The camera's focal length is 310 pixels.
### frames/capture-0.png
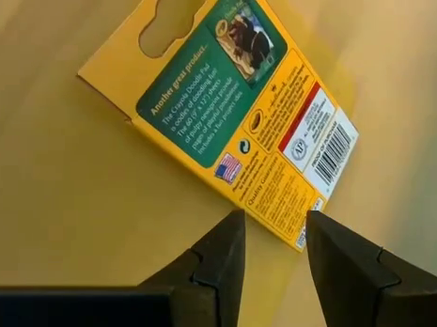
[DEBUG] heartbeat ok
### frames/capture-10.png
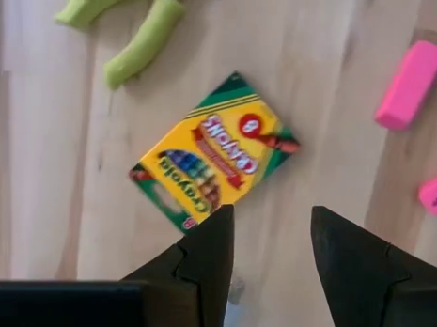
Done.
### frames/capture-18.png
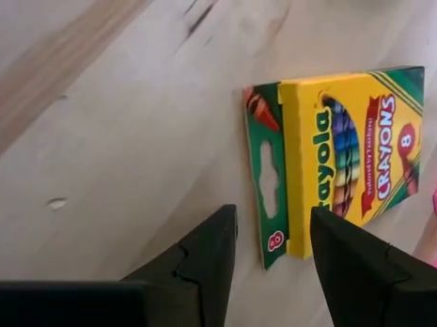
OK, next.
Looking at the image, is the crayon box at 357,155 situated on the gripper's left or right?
Right.
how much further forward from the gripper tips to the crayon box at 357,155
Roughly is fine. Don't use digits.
One inch.
